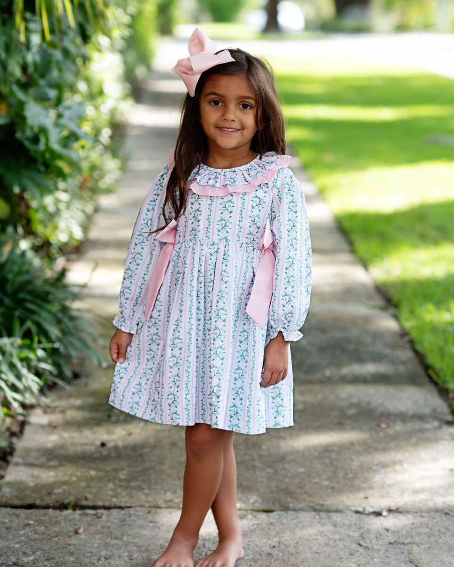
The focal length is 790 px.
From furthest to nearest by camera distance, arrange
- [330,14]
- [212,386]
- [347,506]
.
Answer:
1. [330,14]
2. [347,506]
3. [212,386]

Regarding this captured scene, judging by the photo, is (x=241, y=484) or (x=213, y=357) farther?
(x=241, y=484)

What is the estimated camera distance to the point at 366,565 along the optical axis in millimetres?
2447

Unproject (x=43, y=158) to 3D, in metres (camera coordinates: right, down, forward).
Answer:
(-0.91, -0.62, 3.88)

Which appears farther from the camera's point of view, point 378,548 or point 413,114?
point 413,114

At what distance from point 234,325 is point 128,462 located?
3.49 ft

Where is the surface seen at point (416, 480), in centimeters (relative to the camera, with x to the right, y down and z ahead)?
(72, 74, 296)

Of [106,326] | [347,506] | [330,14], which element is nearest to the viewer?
[347,506]

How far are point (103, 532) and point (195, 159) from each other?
49.9 inches

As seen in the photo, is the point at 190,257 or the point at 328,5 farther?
the point at 328,5

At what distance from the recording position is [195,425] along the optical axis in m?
2.37

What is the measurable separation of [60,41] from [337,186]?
4107mm

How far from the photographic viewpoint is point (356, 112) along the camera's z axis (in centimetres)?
1271

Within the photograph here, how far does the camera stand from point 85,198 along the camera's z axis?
6371 mm

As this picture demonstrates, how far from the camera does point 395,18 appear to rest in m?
60.8

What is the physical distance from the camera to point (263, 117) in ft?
7.73

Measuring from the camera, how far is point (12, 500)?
2.79 m

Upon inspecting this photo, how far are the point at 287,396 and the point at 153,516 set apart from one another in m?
0.71

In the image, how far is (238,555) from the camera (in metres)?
2.48

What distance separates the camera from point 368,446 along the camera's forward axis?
3.23 m

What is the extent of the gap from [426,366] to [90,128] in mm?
3788

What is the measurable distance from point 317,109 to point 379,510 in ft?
35.3

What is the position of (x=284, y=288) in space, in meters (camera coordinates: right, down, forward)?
(0.17, 0.01, 2.27)
